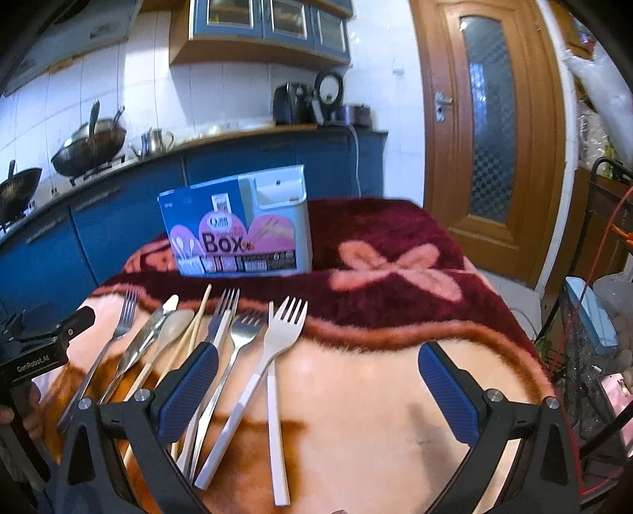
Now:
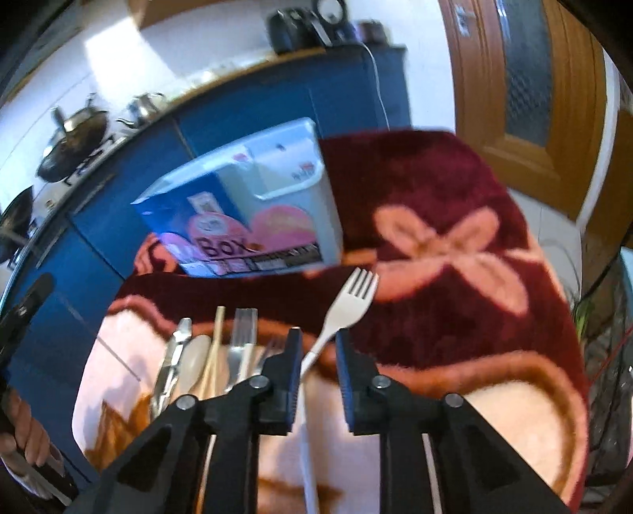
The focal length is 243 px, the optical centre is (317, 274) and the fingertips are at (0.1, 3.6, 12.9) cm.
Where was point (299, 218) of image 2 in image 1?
[286, 228]
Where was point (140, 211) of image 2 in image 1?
[163, 203]
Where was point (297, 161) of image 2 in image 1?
[288, 195]
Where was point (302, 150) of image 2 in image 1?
[294, 187]
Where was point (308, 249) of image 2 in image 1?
[287, 256]
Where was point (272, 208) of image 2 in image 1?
[268, 215]
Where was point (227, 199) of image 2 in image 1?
[238, 202]
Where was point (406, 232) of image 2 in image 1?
[363, 259]
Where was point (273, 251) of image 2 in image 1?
[261, 253]
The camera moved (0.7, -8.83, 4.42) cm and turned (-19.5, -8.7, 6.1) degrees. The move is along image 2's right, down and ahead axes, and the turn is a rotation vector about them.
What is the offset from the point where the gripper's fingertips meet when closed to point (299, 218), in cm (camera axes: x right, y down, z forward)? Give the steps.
Match in image 1: (286, 228)
Lens distortion: small
Without the rotation = (286, 228) rotated by (19.5, 8.7, -6.1) degrees = (312, 136)
Disparity in y = 136 - 218 = -82 px
Pixels from centre = 136 - 274 = -138 px
Depth = (focal length * move down - pixels from centre * move ahead) / disparity = (243 * (-8.83) - (-138) * 4.42) / (-82) = (-2145.69 - (-609.96)) / (-82) = -1535.73 / (-82) = 18.7 cm
Right of the camera = (x - centre x) * depth / focal length = (299 - 317) * 18.7 / 243 = -1.4 cm
Down from the camera = (y - centre y) * depth / focal length = (218 - 274) * 18.7 / 243 = -4.3 cm
Offset = (right, down, depth) - fingertips = (-1.4, -4.3, 18.7) - (0.1, 3.6, 12.9) = (-1.5, -7.9, 5.8) cm
Is that point where the fingertips would close? no
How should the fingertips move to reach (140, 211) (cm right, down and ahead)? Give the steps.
Match in image 1: (163, 203)
Lens distortion: noticeable, but triangulation still works here
Without the rotation = (163, 203) rotated by (19.5, 8.7, -6.1) degrees = (180, 128)
Disparity in y = 128 - 211 = -83 px
Pixels from centre = 128 - 274 = -146 px
Depth = (focal length * move down - pixels from centre * move ahead) / disparity = (243 * (-8.83) - (-146) * 4.42) / (-83) = (-2145.69 - (-645.32)) / (-83) = -1500.37 / (-83) = 18.1 cm
Right of the camera ~ -17.0 cm
Down from the camera ~ -6.0 cm
Offset = (right, down, depth) - fingertips = (-17.0, -6.0, 18.1) - (0.1, 3.6, 12.9) = (-17.1, -9.6, 5.2) cm
Is that point where the fingertips would close? no
